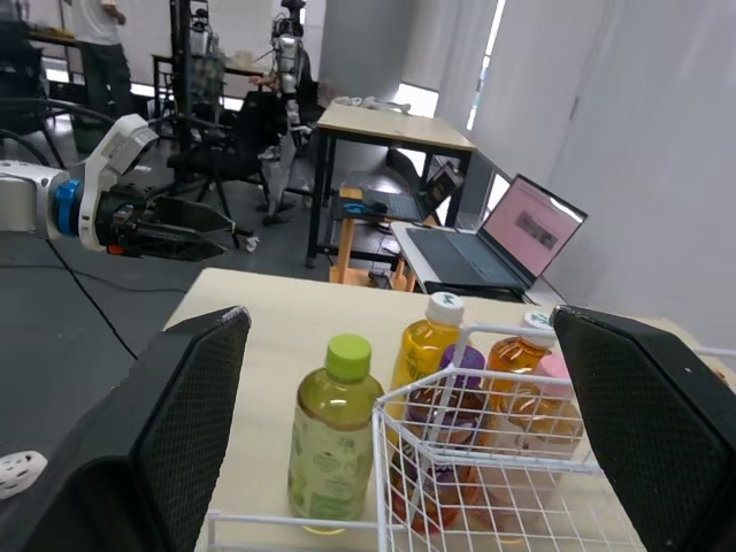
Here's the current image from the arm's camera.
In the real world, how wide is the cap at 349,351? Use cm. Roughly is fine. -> 3
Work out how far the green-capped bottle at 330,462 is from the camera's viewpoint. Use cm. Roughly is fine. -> 31
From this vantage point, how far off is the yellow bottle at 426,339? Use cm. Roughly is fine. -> 39
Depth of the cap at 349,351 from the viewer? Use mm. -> 307
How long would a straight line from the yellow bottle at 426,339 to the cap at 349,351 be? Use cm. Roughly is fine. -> 10
